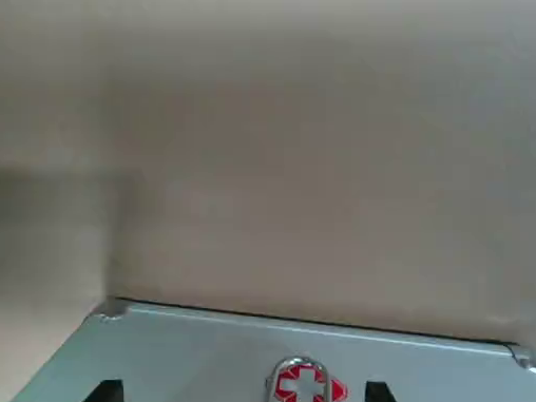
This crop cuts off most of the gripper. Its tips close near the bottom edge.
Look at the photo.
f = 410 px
Ignoring left-right and up-down, how far ahead of the fingers along the approach axis is the white cross at 308,387? I need it in centimeters. A rough figure will do. Answer in a sentence.
Answer: It's 2 centimeters.
